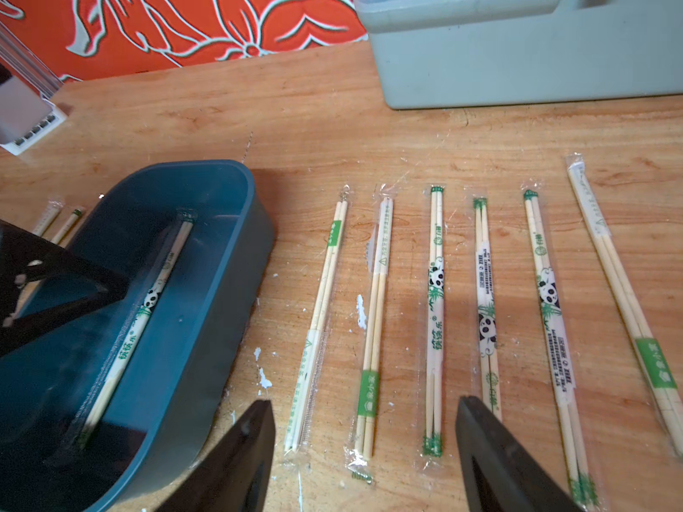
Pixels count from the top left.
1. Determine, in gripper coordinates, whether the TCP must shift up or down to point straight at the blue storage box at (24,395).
Down
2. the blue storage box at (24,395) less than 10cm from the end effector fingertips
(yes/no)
No
